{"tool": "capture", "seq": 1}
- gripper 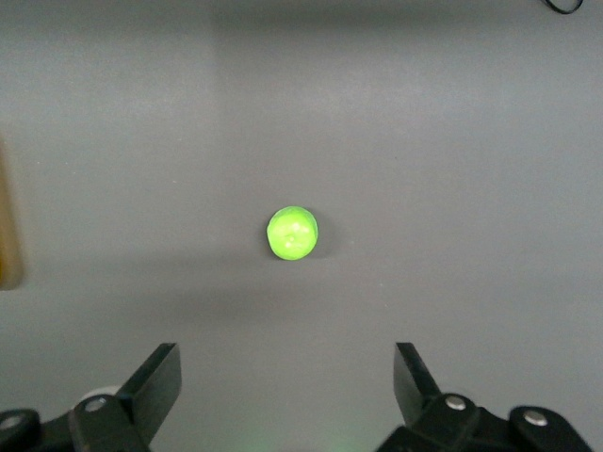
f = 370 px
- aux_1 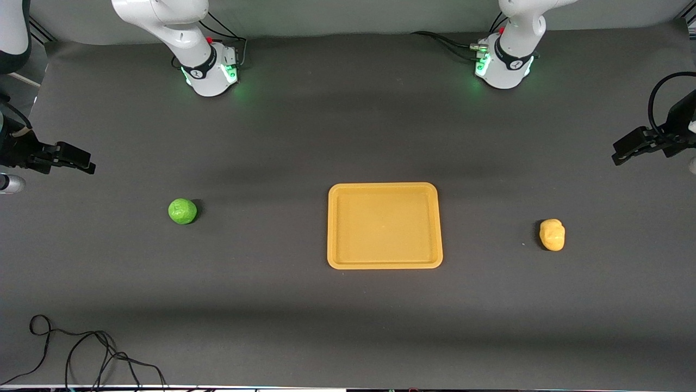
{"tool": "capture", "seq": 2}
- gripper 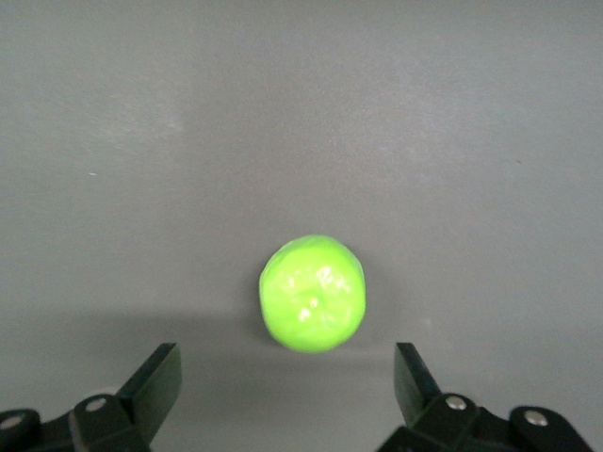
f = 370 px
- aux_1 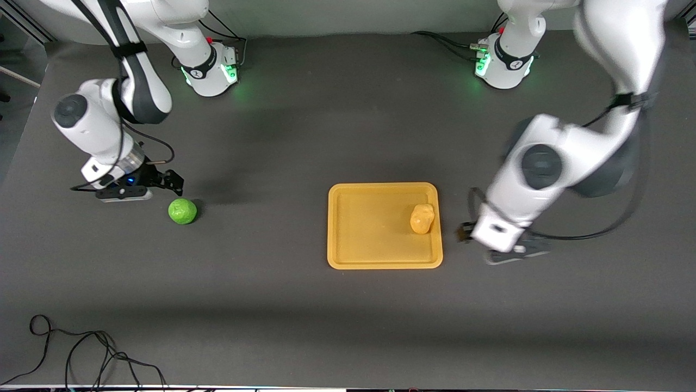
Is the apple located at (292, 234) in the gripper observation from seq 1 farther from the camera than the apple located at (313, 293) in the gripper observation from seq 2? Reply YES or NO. YES
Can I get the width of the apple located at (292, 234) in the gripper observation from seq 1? 7.3 centimetres
